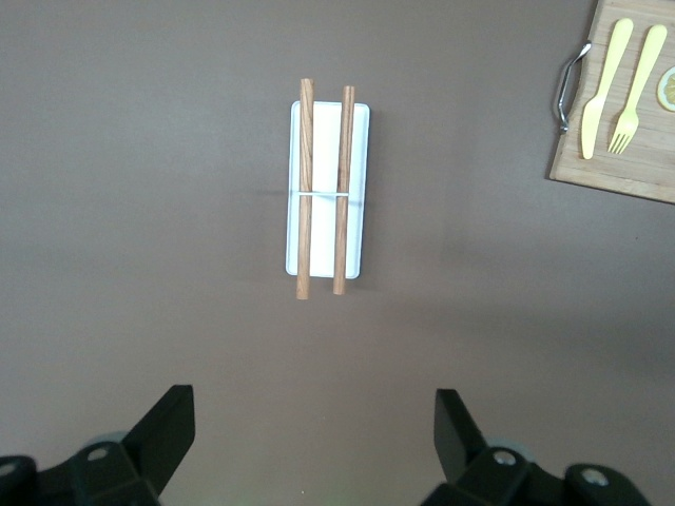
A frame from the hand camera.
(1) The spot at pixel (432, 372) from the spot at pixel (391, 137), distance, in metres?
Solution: Just about 0.352 metres.
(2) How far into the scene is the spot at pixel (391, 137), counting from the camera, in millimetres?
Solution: About 564 millimetres.
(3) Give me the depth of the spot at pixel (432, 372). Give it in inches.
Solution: Looks like 24.4 inches.
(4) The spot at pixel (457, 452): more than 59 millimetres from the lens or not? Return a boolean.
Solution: true
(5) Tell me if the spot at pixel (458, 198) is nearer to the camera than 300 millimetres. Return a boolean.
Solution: false
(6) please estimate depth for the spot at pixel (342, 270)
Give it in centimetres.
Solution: It's about 49.7 centimetres away.
